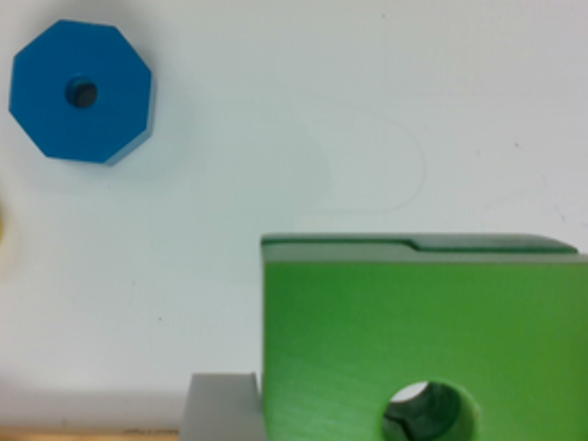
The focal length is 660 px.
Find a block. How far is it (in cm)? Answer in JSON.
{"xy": [82, 82], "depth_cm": 34.8}
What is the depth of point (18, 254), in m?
0.36
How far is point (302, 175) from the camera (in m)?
0.37
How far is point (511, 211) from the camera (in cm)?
37.4
